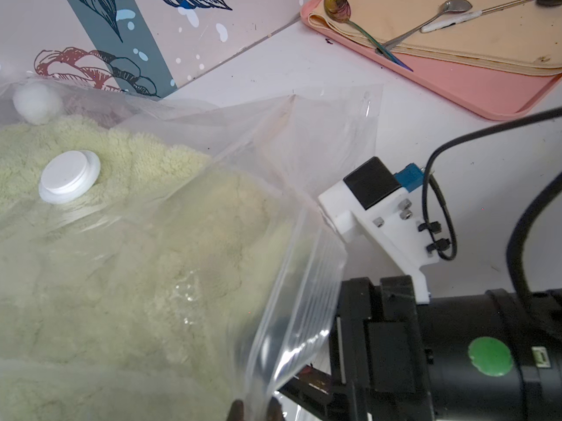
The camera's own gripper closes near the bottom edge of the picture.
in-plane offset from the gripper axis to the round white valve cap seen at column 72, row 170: Left: 14.2 cm / up: 3.2 cm.
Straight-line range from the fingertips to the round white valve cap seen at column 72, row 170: 22.3 cm.
